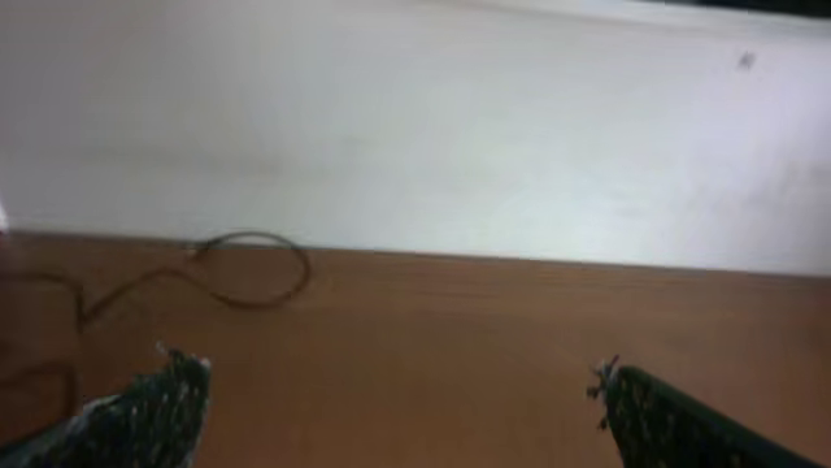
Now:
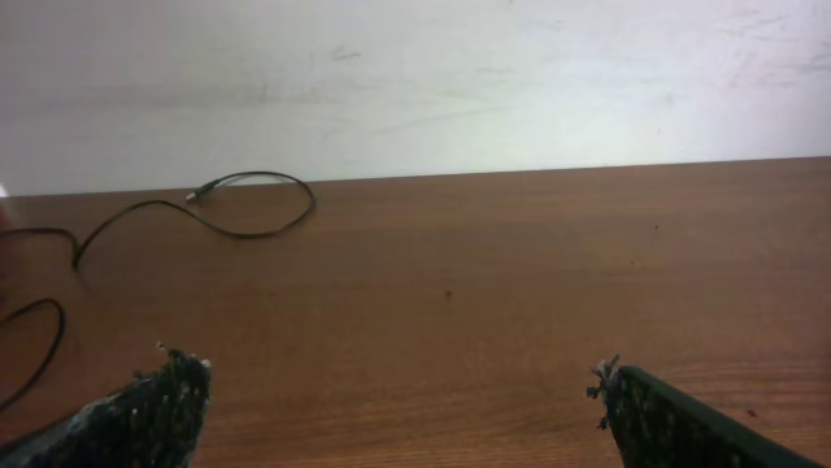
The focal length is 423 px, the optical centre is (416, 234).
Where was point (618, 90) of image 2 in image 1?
[589, 197]
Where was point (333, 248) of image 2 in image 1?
[324, 327]
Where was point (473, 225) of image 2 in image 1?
[452, 313]
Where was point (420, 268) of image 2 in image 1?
[402, 357]
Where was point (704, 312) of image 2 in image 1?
hidden
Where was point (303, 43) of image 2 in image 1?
[315, 129]
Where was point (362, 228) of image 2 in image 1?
[352, 306]
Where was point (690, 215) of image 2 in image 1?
[640, 321]
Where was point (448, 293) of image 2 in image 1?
[426, 386]
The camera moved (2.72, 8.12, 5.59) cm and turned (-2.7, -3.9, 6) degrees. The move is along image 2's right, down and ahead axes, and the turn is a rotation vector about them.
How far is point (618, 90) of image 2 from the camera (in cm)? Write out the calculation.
Same point in image 1: (589, 197)
Lens distortion: small
Without the rotation = (589, 197) rotated by (2.7, 3.9, -6) degrees = (619, 155)
Parallax in y = 155 - 90 = 65 px
Pixels from centre = 155 - 234 = -79 px
Depth = (focal length * move down - pixels from centre * move ahead) / parallax = (423 * 8.12 - (-79) * 5.59) / 65 = (3434.76 - (-441.61)) / 65 = 3876.37 / 65 = 59.6 cm
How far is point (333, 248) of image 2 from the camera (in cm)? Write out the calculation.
Same point in image 1: (324, 327)
Lens distortion: small
Without the rotation = (324, 327) rotated by (2.7, 3.9, -6) degrees = (363, 313)
Parallax in y = 313 - 248 = 65 px
Pixels from centre = 313 - 234 = 79 px
Depth = (focal length * move down - pixels from centre * move ahead) / parallax = (423 * 8.12 - 79 * 5.59) / 65 = (3434.76 - 441.61) / 65 = 2993.15 / 65 = 46.0 cm
